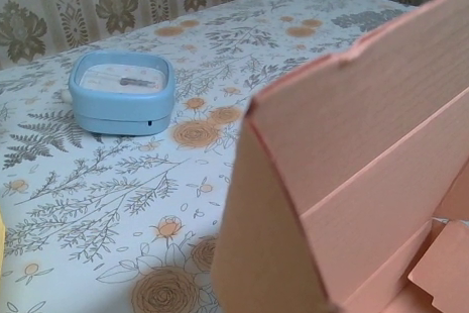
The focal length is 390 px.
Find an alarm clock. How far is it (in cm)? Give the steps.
Location: (121, 92)
Opposite edges: (69, 90), (174, 96)
Apparent size = sqrt((174 - 69)**2 + (96 - 90)**2) = 105 px
Real size ~ 8.7 cm
Depth = focal length * real size / apparent size = 390 * 8.7 / 105 = 32.3 cm
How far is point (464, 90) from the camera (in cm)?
10.5
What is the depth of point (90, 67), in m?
0.373
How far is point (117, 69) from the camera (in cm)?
37.8
